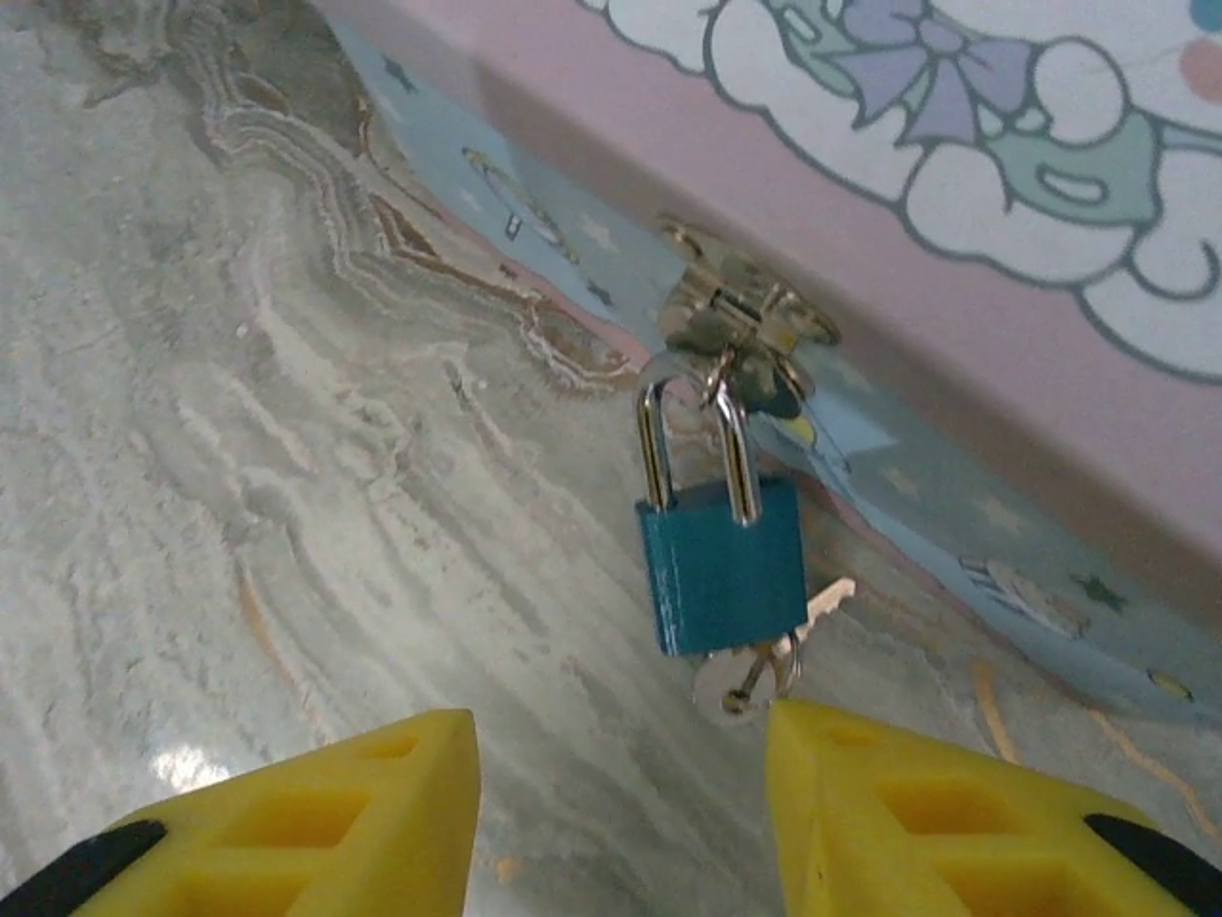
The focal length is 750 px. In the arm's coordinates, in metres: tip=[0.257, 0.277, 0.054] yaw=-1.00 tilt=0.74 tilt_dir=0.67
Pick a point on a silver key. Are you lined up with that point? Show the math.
Silver key: pixel (760, 669)
Going straight down, the gripper lands at: (642, 723)
Gap right in the picture ≈ 0.020 m
Gap up in the picture ≈ 0.009 m
Picture right, in the arm's axes = (cos(yaw), sin(yaw)) = (cos(-1.00), sin(-1.00)) = (0.540, -0.841)
Picture up, in the arm's axes = (-sin(yaw), cos(yaw)) = (0.841, 0.540)
Move = gap right × picture right + gap up × picture up = 0.020 × (0.540, -0.841) + 0.009 × (0.841, 0.540) = (0.018, -0.012) m
Goal = tip + move = (0.257, 0.277) + (0.018, -0.012) = (0.275, 0.265) m
Length of the move = √(0.018² + (-0.012)²) = 0.022 m
Lined up (within 0.02 m)? 0.022 ≥ 0.02, so no
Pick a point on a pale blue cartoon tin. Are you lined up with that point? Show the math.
Pale blue cartoon tin: pixel (993, 172)
Going straight down, the gripper lands at: (642, 723)
Gap right in the picture ≈ 0.036 m
Gap up in the picture ≈ 0.049 m
Picture right, in the arm's axes = (cos(yaw), sin(yaw)) = (cos(-1.00), sin(-1.00)) = (0.540, -0.841)
Picture up, in the arm's axes = (-sin(yaw), cos(yaw)) = (0.841, 0.540)
Move = gap right × picture right + gap up × picture up = 0.036 × (0.540, -0.841) + 0.049 × (0.841, 0.540) = (0.061, -0.004) m
Goal = tip + move = (0.257, 0.277) + (0.061, -0.004) = (0.318, 0.273) m
Length of the move = √(0.061² + (-0.004)²) = 0.061 m
Lined up (within 0.02 m)? 0.061 ≥ 0.02, so no
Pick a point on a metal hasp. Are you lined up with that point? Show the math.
Metal hasp: pixel (741, 321)
Going straight down, the gripper lands at: (642, 723)
Gap right in the picture ≈ 0.016 m
Gap up in the picture ≈ 0.047 m
Picture right, in the arm's axes = (cos(yaw), sin(yaw)) = (cos(-1.00), sin(-1.00)) = (0.540, -0.841)
Picture up, in the arm's axes = (-sin(yaw), cos(yaw)) = (0.841, 0.540)
Move = gap right × picture right + gap up × picture up = 0.016 × (0.540, -0.841) + 0.047 × (0.841, 0.540) = (0.048, 0.012) m
Goal = tip + move = (0.257, 0.277) + (0.048, 0.012) = (0.305, 0.289) m
Length of the move = √(0.048² + 0.012²) = 0.049 m
Lined up (within 0.02 m)? 0.049 ≥ 0.02, so no
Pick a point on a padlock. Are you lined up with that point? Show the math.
Padlock: pixel (722, 568)
Going straight down, the gripper lands at: (642, 723)
Gap right in the picture ≈ 0.014 m
Gap up in the picture ≈ 0.024 m
Picture right, in the arm's axes = (cos(yaw), sin(yaw)) = (cos(-1.00), sin(-1.00)) = (0.540, -0.841)
Picture up, in the arm's axes = (-sin(yaw), cos(yaw)) = (0.841, 0.540)
Move = gap right × picture right + gap up × picture up = 0.014 × (0.540, -0.841) + 0.024 × (0.841, 0.540) = (0.028, 0.001) m
Goal = tip + move = (0.257, 0.277) + (0.028, 0.001) = (0.285, 0.278) m
Length of the move = √(0.028² + 0.001²) = 0.028 m
Lined up (within 0.02 m)? 0.028 ≥ 0.02, so no
